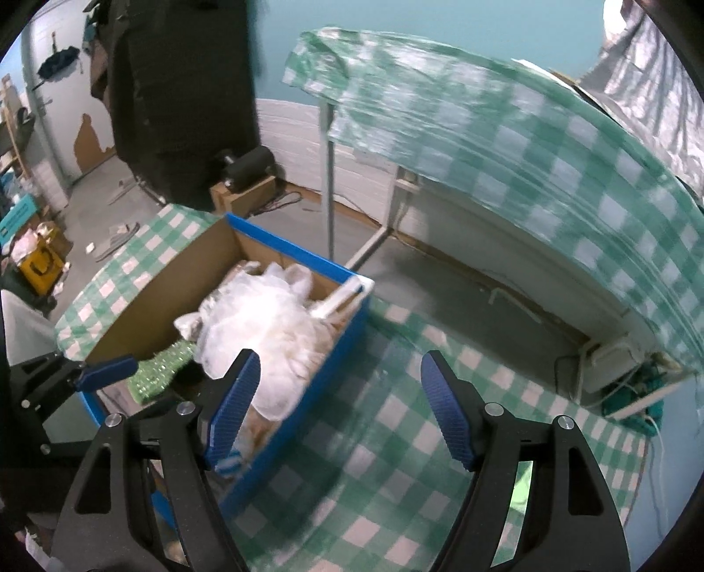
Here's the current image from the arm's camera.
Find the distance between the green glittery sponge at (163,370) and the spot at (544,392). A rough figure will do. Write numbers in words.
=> four hundred ninety-eight millimetres
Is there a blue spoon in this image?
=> no
